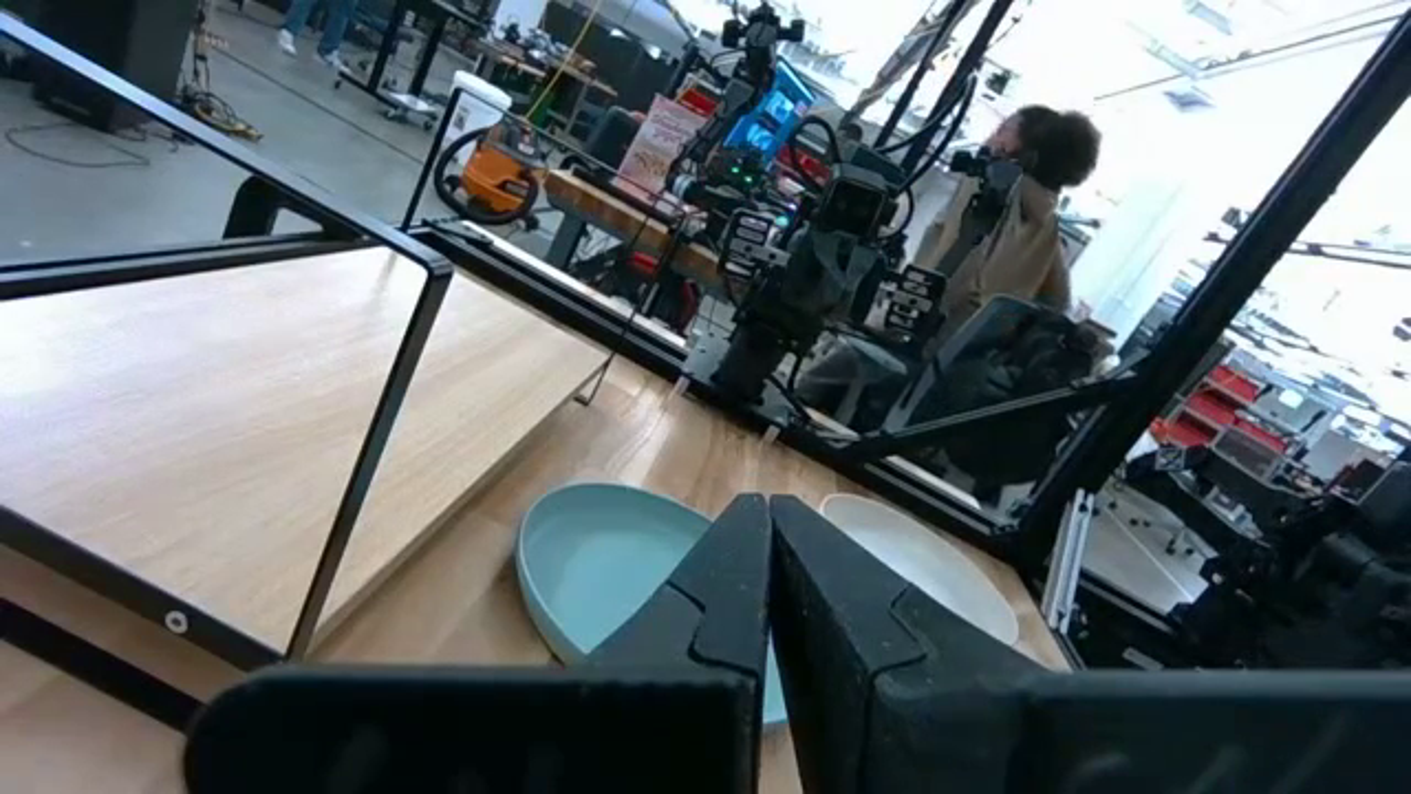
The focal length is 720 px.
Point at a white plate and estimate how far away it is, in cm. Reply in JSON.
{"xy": [889, 532], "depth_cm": 68.7}
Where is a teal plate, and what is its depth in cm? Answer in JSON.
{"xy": [609, 537], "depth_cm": 45.2}
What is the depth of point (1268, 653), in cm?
80.6
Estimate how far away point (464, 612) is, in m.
0.337
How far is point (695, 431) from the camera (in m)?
0.684
